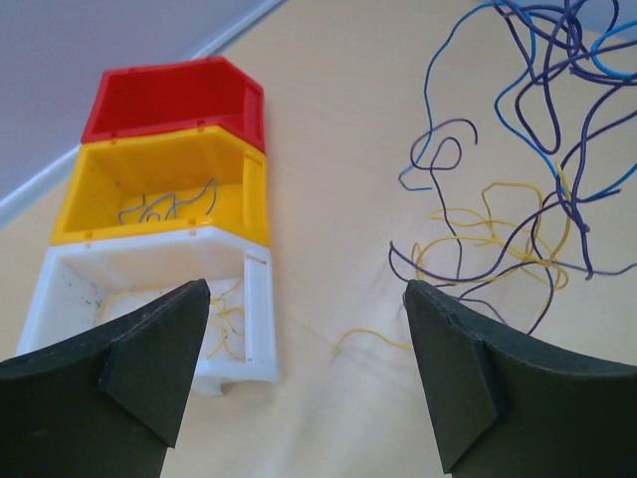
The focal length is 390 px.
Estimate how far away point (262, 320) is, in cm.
32.1
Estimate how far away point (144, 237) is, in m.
0.320
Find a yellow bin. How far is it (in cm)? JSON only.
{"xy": [195, 176], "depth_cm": 42.3}
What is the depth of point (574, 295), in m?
0.357
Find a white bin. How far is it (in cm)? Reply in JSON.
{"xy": [92, 283], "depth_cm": 35.8}
